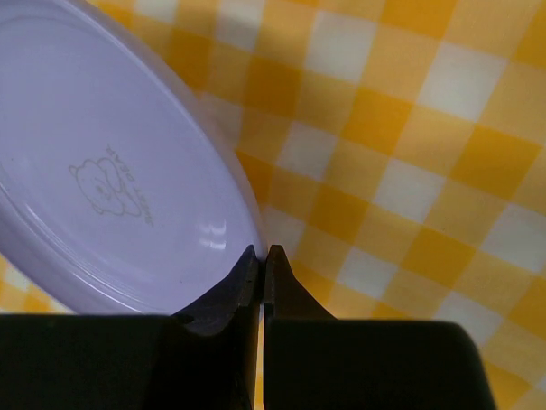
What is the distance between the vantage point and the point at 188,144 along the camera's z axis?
13.9cm

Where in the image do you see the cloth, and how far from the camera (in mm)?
(416, 173), 162 mm

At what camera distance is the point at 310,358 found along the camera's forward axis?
0.101ft

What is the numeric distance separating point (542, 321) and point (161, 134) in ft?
0.616

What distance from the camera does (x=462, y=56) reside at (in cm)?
13.9

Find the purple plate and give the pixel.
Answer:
[100, 173]

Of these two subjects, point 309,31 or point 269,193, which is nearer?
point 309,31

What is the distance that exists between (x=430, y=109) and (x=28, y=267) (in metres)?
0.240

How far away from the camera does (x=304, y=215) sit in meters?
0.192

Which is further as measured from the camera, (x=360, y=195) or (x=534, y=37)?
(x=360, y=195)

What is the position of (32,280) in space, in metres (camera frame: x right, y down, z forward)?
(-0.148, 0.046, 0.218)

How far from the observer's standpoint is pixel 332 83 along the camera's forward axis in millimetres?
163

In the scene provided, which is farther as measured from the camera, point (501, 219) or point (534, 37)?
point (501, 219)

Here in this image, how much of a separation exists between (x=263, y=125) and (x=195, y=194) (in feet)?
0.179

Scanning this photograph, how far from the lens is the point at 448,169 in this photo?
0.156 m

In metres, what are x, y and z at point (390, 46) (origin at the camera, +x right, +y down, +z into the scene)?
(0.050, -0.067, 0.148)

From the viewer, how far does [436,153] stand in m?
0.156

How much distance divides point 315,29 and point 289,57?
17 mm

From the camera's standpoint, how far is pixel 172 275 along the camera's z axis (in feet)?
0.630
